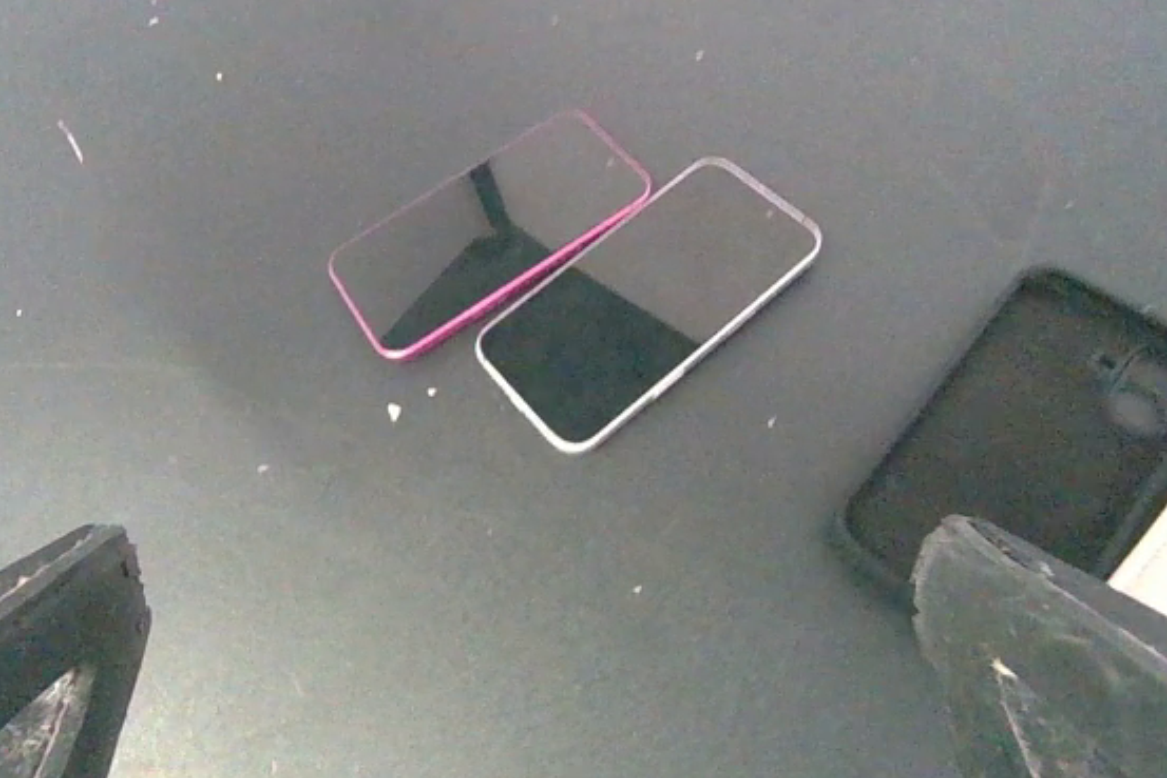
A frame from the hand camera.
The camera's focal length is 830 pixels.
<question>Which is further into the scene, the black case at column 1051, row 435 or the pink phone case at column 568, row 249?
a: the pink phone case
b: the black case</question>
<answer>a</answer>
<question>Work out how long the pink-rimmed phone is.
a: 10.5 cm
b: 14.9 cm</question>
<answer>b</answer>
